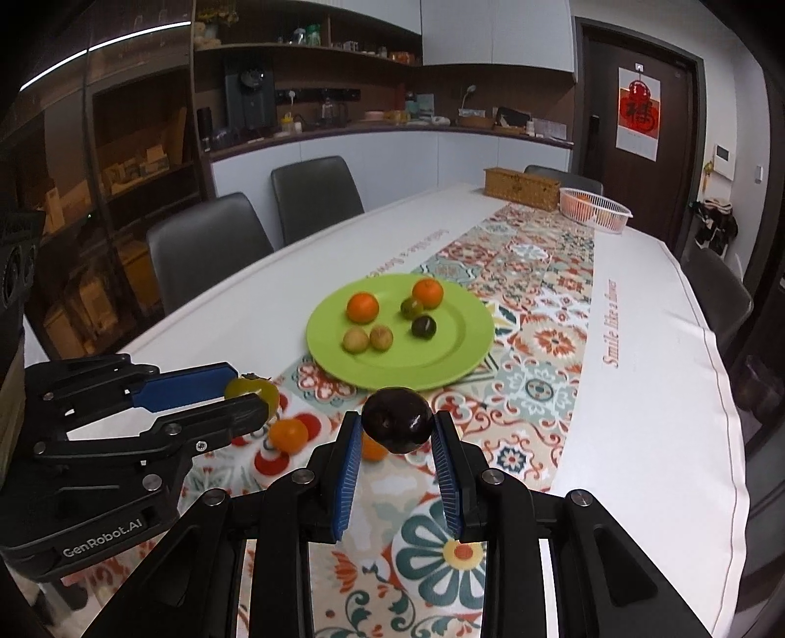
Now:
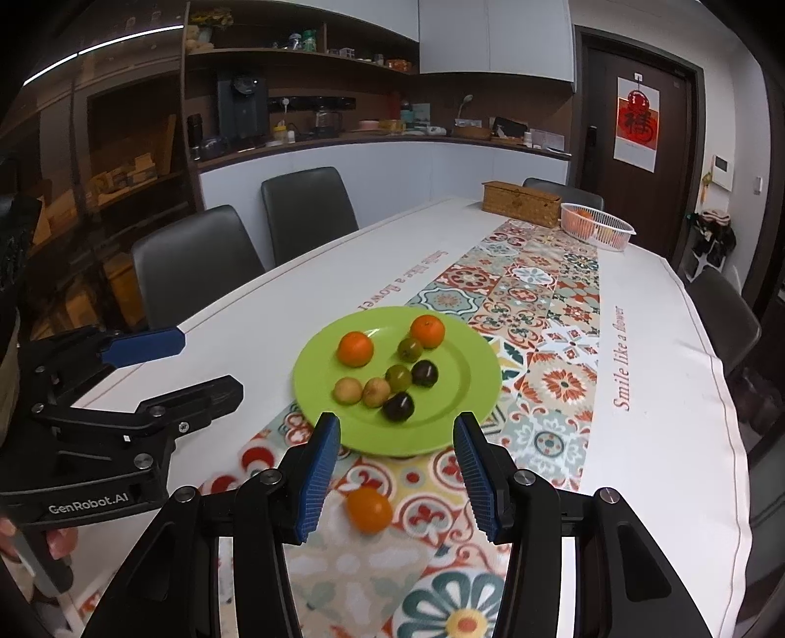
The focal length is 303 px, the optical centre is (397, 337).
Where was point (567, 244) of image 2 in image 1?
[565, 226]
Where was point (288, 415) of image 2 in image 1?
[301, 365]
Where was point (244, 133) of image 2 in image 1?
[252, 125]
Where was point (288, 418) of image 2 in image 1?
[301, 367]
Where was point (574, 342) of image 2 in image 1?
[566, 308]
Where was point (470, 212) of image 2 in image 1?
[472, 197]
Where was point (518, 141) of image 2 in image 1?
[520, 130]
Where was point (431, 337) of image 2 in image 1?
[431, 297]
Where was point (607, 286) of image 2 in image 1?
[601, 262]
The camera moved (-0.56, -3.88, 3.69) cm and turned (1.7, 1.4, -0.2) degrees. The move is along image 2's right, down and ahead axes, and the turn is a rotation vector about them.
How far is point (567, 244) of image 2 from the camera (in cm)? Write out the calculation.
Match in image 1: (565, 226)
Lens distortion: too large to triangulate
Estimated depth: about 70.3 cm
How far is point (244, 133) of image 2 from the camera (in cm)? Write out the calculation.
Match in image 1: (252, 125)
Lens distortion: too large to triangulate
Estimated depth: about 102.8 cm
